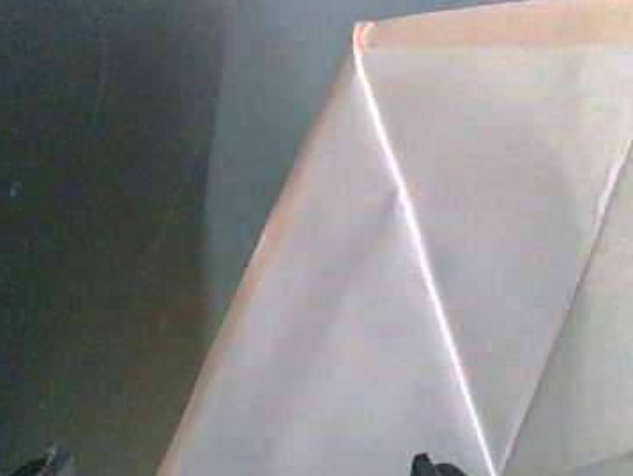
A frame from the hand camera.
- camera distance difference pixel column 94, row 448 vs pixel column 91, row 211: 2.7 cm
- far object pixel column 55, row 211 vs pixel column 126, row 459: pixel column 126, row 459
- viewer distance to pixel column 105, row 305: 13.9 cm
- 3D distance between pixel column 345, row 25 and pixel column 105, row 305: 11.9 cm
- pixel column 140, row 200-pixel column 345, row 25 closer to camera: pixel column 140, row 200
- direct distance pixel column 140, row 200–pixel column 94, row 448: 5.9 cm
